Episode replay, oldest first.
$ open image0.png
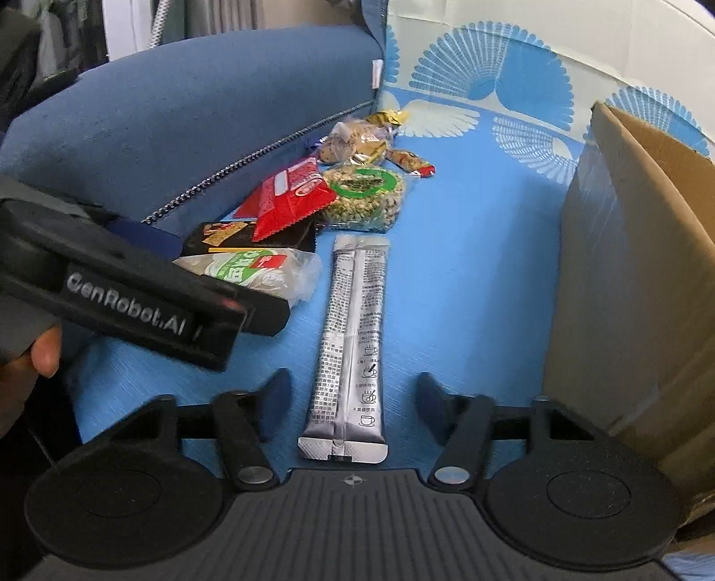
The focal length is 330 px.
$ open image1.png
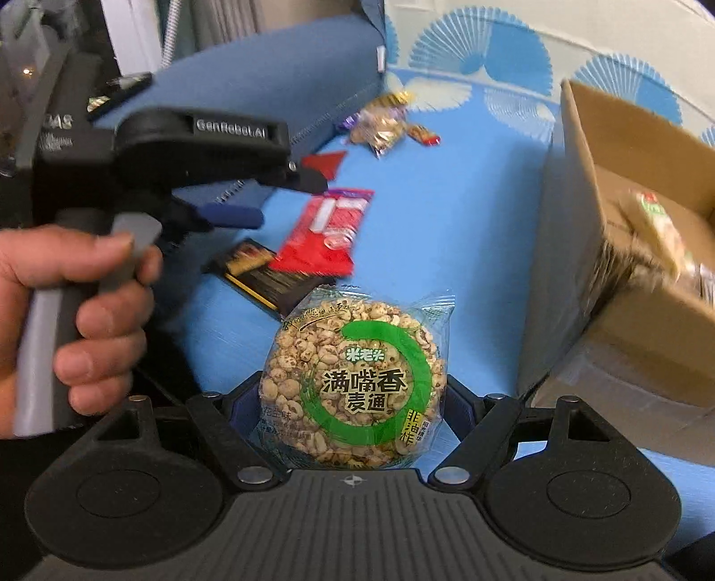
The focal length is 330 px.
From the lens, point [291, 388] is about 110 millimetres away.
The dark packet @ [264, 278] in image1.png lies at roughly 269 millimetres from the camera.
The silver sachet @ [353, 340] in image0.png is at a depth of 180 millimetres.
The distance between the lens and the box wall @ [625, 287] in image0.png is 95 millimetres.
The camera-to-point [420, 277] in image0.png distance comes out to 228 millimetres.
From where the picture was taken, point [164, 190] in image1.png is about 151 millimetres away.
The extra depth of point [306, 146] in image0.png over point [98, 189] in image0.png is 207 millimetres.
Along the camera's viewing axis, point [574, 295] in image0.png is 166 millimetres out.
